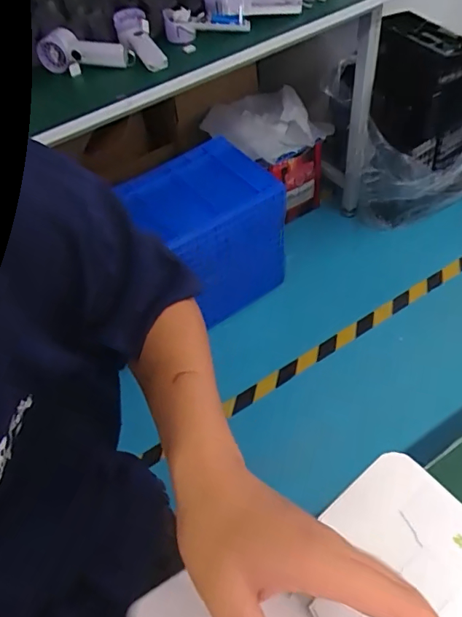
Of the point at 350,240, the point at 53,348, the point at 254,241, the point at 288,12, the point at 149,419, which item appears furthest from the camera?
the point at 350,240

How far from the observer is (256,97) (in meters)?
1.53

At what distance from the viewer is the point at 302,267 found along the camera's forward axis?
58.33 inches

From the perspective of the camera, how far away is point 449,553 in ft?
1.09

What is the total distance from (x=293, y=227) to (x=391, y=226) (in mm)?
342

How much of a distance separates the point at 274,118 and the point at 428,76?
44.5 centimetres

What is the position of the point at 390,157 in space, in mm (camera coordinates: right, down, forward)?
(475, -451, 1397)

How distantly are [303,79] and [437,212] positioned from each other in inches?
24.22

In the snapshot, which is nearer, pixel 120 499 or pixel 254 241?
pixel 120 499

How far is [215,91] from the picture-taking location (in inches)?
62.19

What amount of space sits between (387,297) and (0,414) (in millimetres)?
1292

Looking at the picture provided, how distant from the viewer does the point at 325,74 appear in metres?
1.37

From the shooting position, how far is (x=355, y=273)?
4.892ft

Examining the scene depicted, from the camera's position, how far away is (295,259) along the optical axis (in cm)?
150.2

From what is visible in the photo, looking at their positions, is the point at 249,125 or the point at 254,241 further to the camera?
the point at 249,125

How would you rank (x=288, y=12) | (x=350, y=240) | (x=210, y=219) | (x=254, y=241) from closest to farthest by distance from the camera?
1. (x=288, y=12)
2. (x=210, y=219)
3. (x=254, y=241)
4. (x=350, y=240)

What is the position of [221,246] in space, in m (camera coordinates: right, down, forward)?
(-0.025, -0.159, 1.206)

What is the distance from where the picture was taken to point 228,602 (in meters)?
0.22

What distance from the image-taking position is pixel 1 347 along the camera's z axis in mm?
272

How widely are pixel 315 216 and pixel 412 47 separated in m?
0.55

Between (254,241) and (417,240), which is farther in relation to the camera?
(417,240)

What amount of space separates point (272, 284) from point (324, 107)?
0.57m

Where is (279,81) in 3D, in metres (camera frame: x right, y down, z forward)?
(0.154, -0.719, 1.484)
